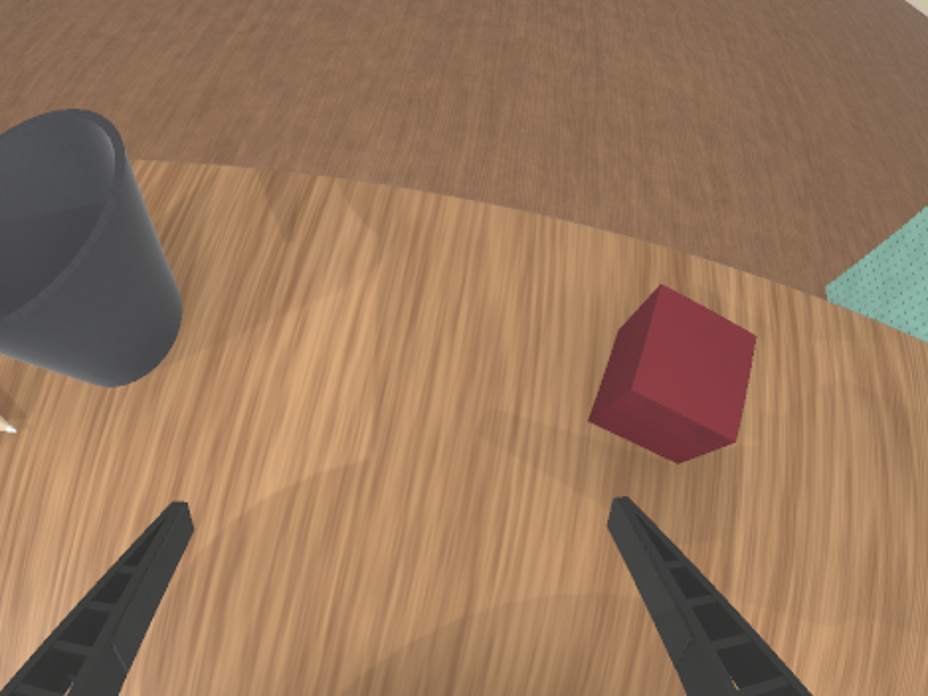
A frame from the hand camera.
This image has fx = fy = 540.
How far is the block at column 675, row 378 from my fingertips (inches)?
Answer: 3.8 inches.
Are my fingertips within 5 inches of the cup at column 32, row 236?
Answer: No.
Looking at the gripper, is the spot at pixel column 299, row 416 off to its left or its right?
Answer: Left.
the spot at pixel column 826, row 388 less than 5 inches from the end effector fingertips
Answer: No.
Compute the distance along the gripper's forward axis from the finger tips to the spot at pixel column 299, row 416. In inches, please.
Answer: 3.2 inches.
